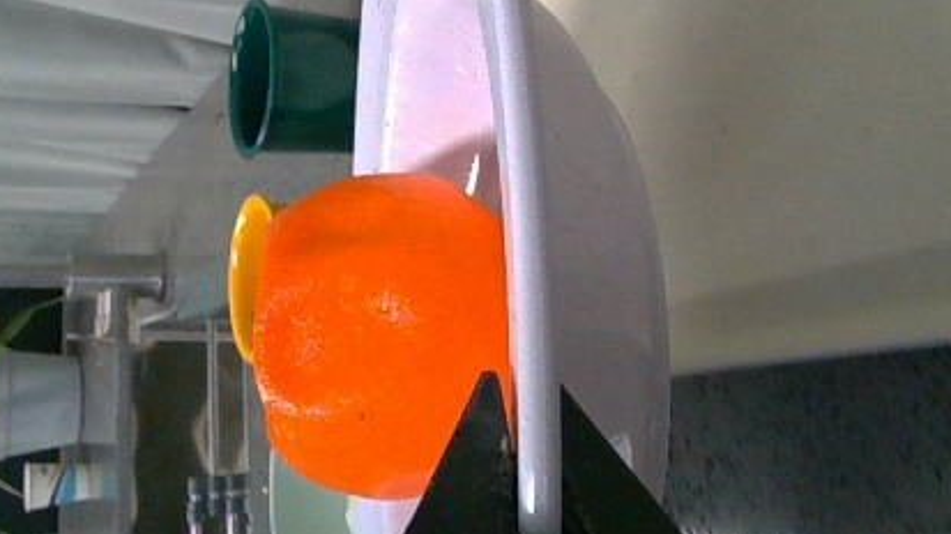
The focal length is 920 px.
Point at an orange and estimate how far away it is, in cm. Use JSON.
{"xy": [383, 302], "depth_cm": 16.1}
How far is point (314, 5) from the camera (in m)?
0.555
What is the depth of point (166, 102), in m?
0.827
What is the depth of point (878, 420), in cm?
20.1
